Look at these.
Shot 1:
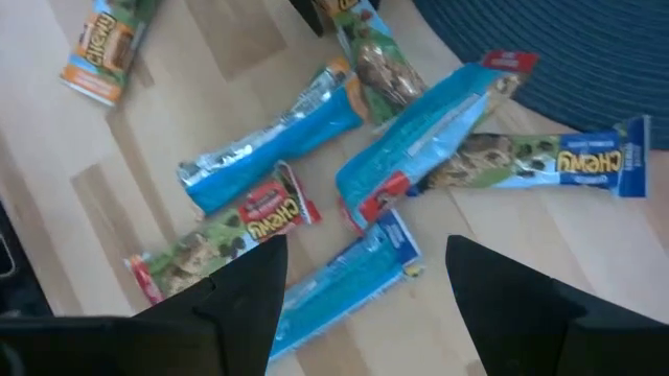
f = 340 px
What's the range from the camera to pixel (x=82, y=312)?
23.4 centimetres
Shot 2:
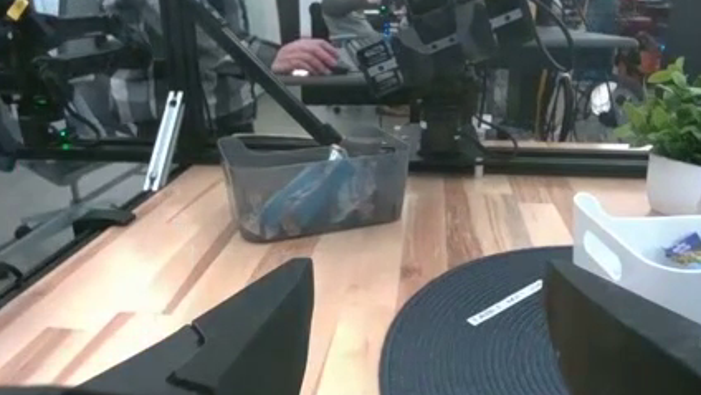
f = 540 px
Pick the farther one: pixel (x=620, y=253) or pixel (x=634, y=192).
pixel (x=634, y=192)
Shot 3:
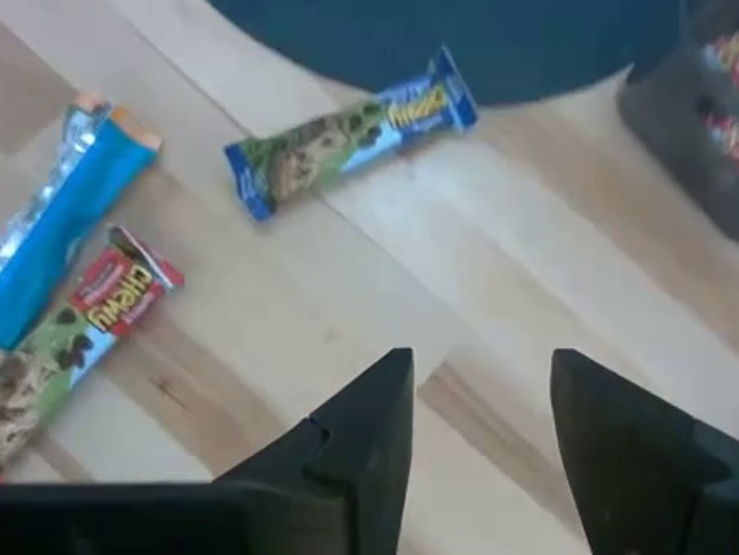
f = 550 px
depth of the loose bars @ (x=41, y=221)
26.1 centimetres
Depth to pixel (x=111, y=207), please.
29.1 centimetres
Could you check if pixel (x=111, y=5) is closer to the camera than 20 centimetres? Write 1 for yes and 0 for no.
0
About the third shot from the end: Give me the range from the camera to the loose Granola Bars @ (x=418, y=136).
17.2 centimetres
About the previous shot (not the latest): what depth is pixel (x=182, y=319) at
43.2 centimetres
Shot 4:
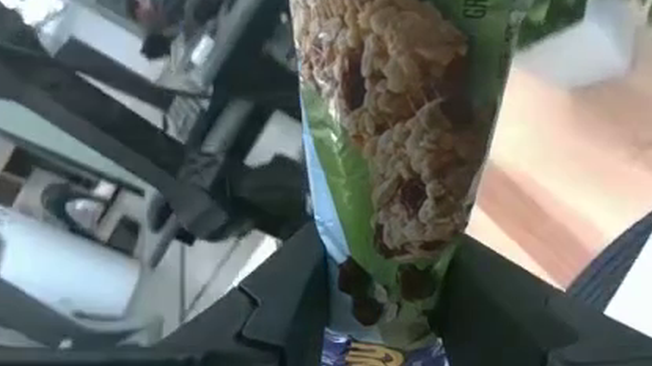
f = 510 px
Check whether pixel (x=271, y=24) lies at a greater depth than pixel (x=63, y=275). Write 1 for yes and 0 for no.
0
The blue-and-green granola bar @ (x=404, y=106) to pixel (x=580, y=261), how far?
29.4 centimetres
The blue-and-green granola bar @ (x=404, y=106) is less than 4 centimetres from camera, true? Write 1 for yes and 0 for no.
0
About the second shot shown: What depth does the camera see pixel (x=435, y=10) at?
56.1 centimetres
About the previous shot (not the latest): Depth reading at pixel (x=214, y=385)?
27.9 centimetres
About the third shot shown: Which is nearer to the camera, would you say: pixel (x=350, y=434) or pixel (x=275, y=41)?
pixel (x=350, y=434)
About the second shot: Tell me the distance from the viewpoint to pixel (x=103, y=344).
40.5 centimetres
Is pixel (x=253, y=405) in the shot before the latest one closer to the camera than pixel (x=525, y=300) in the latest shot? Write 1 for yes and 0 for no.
0
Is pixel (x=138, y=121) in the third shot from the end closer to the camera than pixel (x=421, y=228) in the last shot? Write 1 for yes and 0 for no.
0
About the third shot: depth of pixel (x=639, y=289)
29.1 centimetres
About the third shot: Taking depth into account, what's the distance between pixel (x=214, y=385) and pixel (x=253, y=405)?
2.1 centimetres
